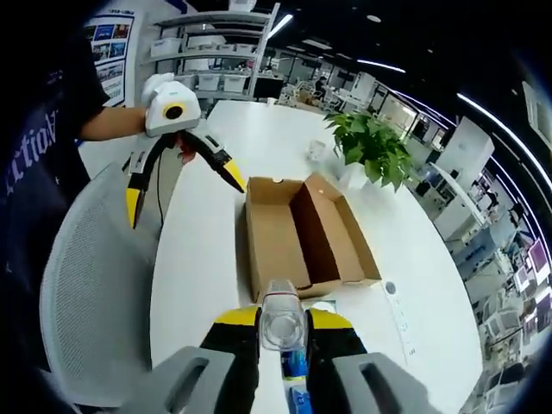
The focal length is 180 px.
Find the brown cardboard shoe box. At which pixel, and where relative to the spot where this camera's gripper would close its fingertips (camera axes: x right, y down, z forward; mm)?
[303,234], offset (39, -27, 344)

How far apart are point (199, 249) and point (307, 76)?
23.284ft

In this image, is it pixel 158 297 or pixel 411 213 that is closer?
pixel 158 297

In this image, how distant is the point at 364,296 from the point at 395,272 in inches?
6.62

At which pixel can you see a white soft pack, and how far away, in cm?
(281, 324), 9.1 cm

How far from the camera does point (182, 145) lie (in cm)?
23.1

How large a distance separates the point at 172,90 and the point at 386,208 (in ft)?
2.649

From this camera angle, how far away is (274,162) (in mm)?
689

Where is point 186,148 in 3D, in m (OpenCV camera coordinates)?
(-0.150, -0.116, 0.236)

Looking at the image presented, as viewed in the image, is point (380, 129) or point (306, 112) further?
point (306, 112)

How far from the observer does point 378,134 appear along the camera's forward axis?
1.656 feet

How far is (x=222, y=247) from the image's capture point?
0.398m

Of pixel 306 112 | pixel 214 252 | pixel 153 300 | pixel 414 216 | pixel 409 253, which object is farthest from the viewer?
pixel 306 112

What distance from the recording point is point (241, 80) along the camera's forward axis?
5.350 ft

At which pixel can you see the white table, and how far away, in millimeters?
[194,260], 360 millimeters

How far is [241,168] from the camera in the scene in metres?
0.611

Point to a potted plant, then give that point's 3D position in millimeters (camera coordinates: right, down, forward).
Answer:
(371,146), at (302, -267, 537)

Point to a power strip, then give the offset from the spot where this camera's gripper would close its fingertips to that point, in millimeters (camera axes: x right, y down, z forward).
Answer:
(400, 319), offset (310, 209, 246)

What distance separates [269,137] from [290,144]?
112 mm

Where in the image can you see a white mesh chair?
[94, 276]

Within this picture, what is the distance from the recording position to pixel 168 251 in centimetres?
35.1

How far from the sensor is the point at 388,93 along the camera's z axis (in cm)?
421.4

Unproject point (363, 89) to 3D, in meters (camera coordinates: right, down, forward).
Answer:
(2.791, -4.710, 4.643)
